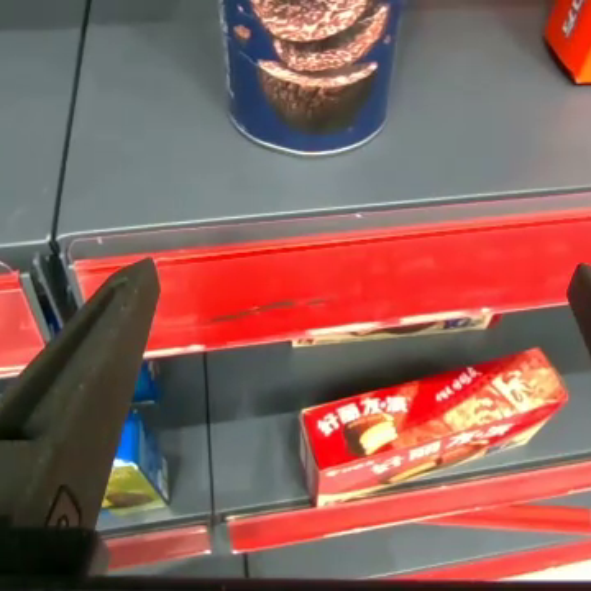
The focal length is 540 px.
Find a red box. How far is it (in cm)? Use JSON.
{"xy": [429, 427], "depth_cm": 45.1}
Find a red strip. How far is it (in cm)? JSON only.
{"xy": [463, 265], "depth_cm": 21.4}
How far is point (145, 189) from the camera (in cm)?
19.7
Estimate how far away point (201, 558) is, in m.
0.524
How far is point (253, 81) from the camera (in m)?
0.195
